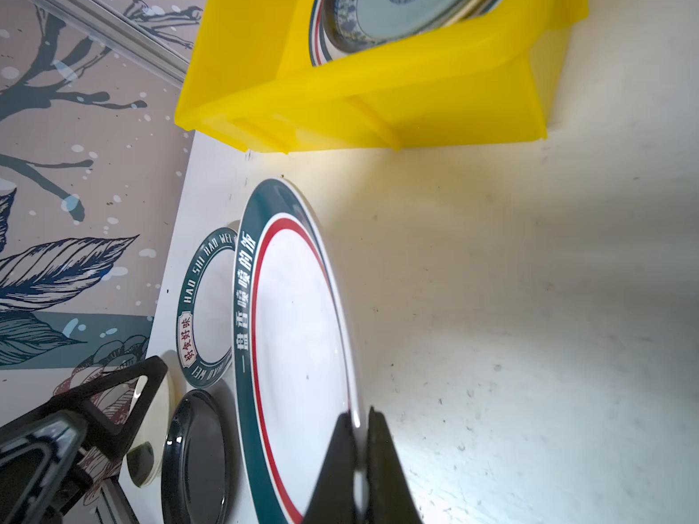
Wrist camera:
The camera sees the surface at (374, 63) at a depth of 13.6 centimetres.
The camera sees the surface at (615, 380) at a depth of 13.3 centimetres.
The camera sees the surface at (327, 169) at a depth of 29.8 centimetres.
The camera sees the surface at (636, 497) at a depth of 12.3 centimetres.
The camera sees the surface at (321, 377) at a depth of 15.5 centimetres.
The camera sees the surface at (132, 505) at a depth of 46.0 centimetres.
